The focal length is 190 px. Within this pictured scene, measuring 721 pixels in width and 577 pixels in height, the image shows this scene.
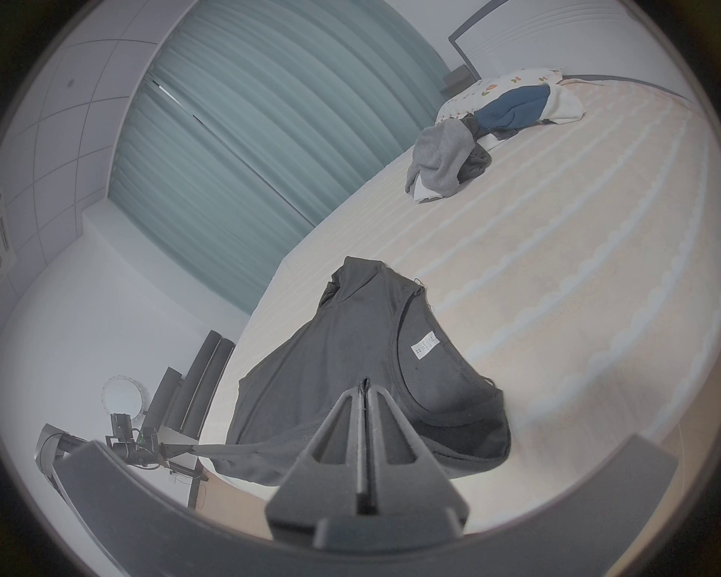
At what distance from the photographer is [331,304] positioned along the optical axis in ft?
1.407

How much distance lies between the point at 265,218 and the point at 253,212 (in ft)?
0.439

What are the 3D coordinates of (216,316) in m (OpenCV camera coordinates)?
(-1.857, 0.352, 2.153)

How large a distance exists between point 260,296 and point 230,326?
0.593 meters

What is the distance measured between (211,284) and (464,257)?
2.840 metres

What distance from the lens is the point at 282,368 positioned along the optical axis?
0.410 metres

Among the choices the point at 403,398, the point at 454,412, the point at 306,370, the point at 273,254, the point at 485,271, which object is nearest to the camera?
the point at 454,412

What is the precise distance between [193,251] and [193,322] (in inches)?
33.31

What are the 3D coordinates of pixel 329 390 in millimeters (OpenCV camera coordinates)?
(-46, 149, 265)

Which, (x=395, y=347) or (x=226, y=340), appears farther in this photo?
(x=226, y=340)

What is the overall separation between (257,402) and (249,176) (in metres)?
1.756

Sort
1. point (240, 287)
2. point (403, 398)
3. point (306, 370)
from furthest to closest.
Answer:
point (240, 287) → point (306, 370) → point (403, 398)

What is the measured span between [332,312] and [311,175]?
4.724 feet

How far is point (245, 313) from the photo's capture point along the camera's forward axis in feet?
8.301

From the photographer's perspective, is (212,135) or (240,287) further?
(240,287)

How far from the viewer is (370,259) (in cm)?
45.7

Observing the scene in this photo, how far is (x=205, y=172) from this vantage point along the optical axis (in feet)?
4.335

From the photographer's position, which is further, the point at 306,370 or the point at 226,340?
the point at 226,340

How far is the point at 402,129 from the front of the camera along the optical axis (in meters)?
1.207

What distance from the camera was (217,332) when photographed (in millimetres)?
2068

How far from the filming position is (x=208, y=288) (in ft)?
7.265

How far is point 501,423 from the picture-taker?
10.9cm

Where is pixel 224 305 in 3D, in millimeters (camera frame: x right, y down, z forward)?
(-1835, 226, 2300)
